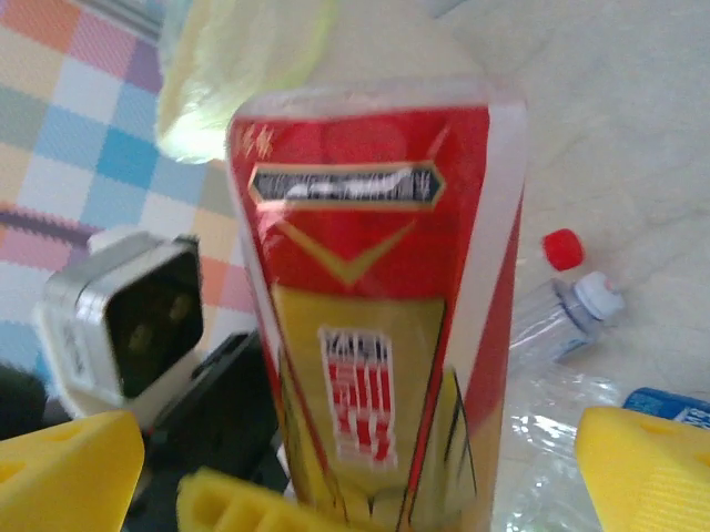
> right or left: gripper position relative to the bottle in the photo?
left
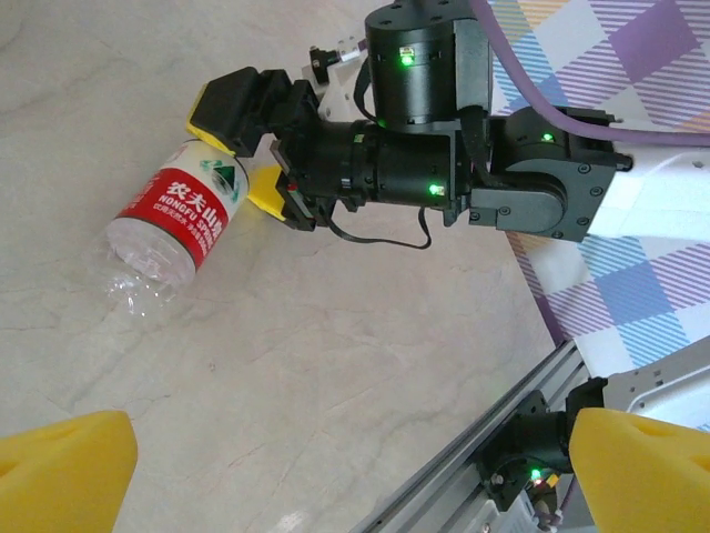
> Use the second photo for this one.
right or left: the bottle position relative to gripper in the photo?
left
